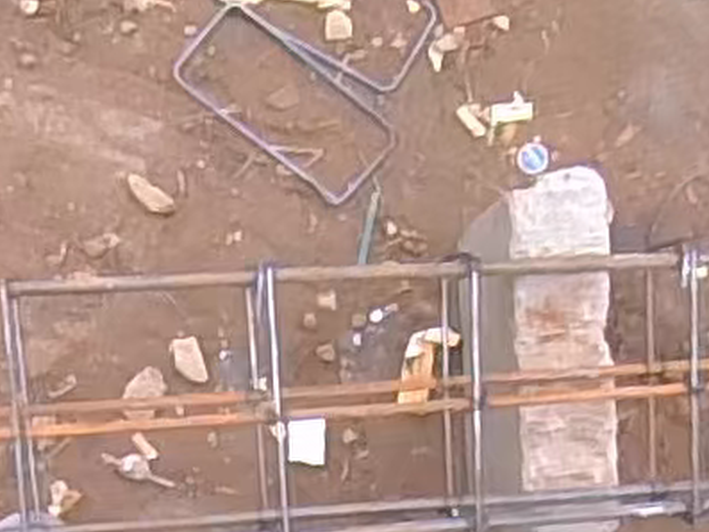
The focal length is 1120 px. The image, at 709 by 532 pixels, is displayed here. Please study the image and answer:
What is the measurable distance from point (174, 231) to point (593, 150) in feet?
1.285

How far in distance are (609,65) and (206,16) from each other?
0.369 m

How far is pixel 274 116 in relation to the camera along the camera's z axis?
1.023 meters

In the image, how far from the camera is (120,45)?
1008mm

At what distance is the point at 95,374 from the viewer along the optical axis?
3.260ft

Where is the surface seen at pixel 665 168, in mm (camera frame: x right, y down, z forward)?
(284, -88, 1057)

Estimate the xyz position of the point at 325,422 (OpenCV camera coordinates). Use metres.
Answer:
(-0.027, 0.145, 1.026)

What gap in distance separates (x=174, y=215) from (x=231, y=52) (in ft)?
0.506

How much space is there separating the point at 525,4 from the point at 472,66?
0.241 feet

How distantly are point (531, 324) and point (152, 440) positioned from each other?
0.363 m

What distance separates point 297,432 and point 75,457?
203 millimetres

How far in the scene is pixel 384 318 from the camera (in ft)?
3.378

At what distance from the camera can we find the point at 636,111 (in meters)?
1.057

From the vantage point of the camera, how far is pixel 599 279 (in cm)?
85.9

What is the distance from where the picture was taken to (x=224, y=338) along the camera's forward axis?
100.6 cm

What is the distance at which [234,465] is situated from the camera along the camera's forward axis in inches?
39.38

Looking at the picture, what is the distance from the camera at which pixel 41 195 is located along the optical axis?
0.995 metres

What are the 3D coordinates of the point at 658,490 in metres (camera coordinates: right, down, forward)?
(0.228, 0.169, 0.845)
